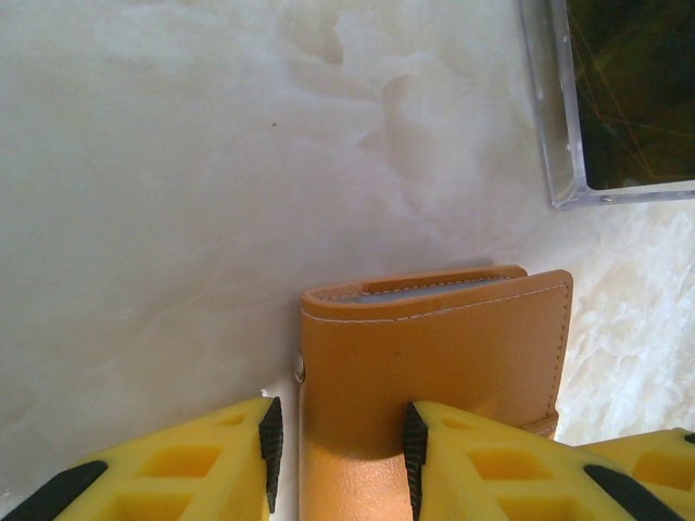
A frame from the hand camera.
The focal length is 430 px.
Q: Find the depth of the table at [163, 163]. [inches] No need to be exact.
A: Roughly 3 inches.
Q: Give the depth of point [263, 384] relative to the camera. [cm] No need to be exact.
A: 10 centimetres, roughly.
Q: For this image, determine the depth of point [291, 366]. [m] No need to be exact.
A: Approximately 0.10 metres.
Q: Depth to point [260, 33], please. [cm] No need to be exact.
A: Its depth is about 8 centimetres.
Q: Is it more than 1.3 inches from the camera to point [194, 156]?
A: Yes
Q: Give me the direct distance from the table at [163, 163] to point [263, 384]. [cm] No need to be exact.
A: About 5 centimetres, straight-line.
